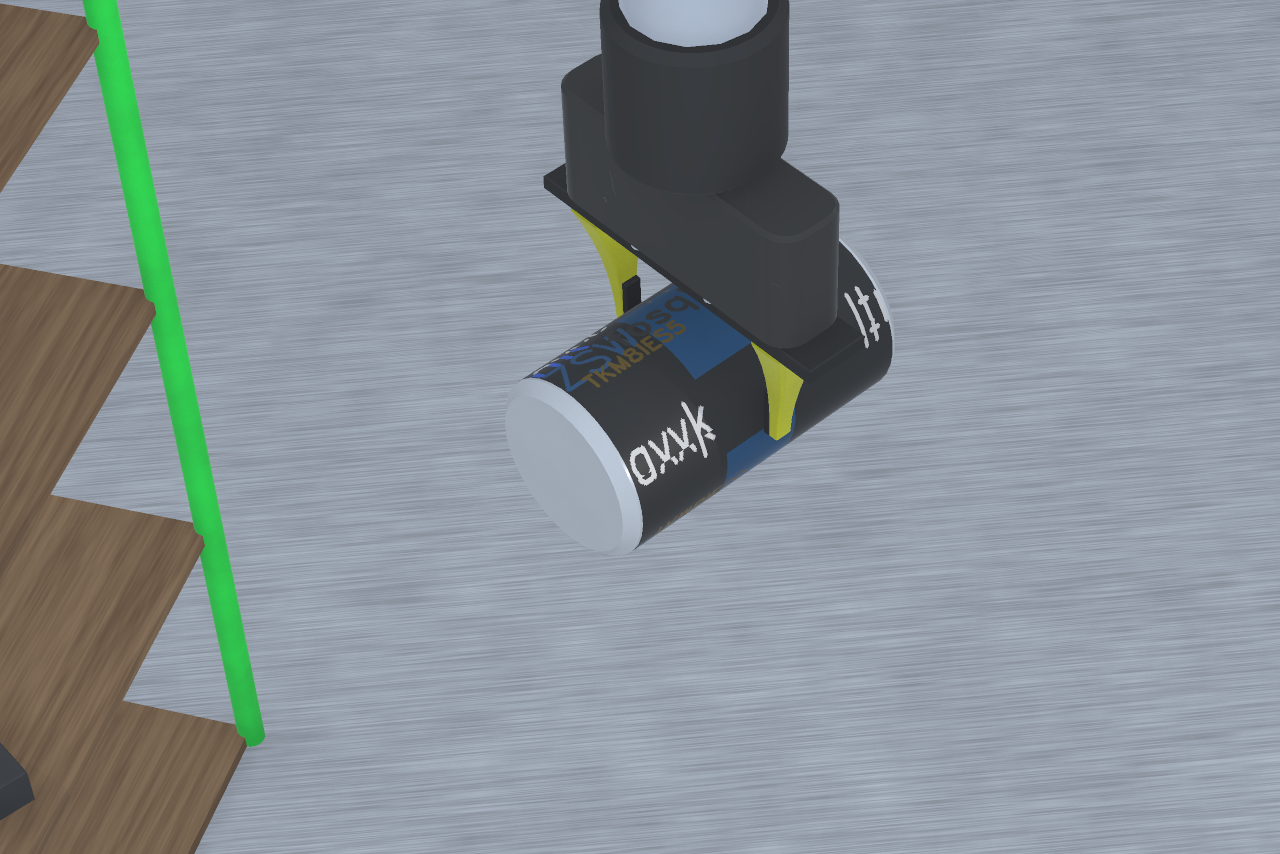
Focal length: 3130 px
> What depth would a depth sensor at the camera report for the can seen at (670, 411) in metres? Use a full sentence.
Measured from the camera, the can seen at (670, 411) is 0.99 m away.
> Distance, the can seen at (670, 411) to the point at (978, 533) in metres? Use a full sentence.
A straight line from the can seen at (670, 411) to the point at (978, 533) would be 1.18 m long.
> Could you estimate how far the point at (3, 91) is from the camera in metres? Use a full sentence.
The distance from the camera to the point at (3, 91) is 1.59 m.
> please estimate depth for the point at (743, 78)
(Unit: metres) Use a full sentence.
The point at (743, 78) has a depth from the camera of 0.91 m.
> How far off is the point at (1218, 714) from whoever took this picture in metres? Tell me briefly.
The point at (1218, 714) sits 2.03 m from the camera.
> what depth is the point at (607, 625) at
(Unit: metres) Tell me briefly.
The point at (607, 625) sits 2.10 m from the camera.
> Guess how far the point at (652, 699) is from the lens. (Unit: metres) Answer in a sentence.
The camera's distance to the point at (652, 699) comes out to 2.06 m.
